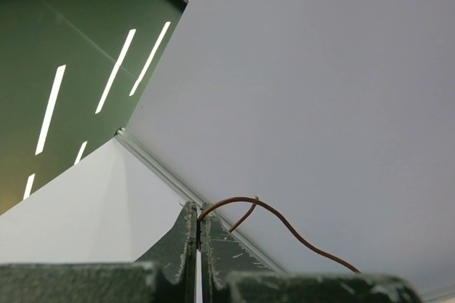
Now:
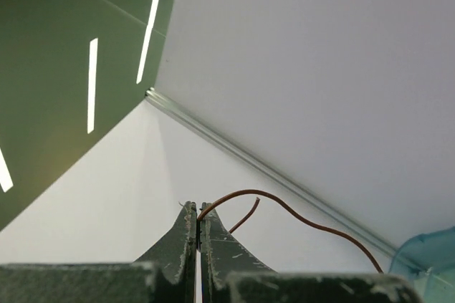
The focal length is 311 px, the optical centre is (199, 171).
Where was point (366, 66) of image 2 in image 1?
[310, 145]
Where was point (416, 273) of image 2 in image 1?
out of view
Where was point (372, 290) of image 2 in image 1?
on the gripper
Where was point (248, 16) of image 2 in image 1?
[222, 87]
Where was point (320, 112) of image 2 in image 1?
[270, 175]
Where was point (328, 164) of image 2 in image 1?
[272, 220]
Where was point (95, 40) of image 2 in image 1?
[63, 66]
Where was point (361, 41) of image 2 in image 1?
[308, 125]
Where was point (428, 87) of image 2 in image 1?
[354, 169]
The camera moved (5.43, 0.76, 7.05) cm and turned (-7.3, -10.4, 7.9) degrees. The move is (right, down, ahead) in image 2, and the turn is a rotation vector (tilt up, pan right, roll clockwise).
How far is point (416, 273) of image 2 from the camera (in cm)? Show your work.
Match in image 1: out of view, so can't triangulate
Depth ≈ 85.1 cm
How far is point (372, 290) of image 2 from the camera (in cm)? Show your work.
Match in image 1: it moves with the camera, so can't triangulate
Depth ≈ 3.2 cm
